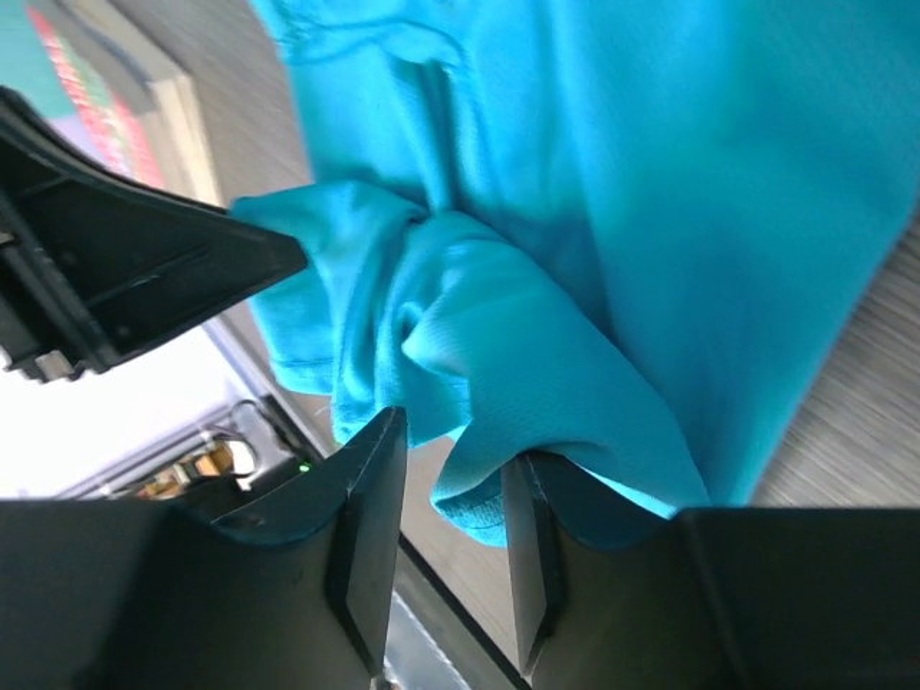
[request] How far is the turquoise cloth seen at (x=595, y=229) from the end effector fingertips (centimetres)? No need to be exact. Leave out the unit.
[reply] 6
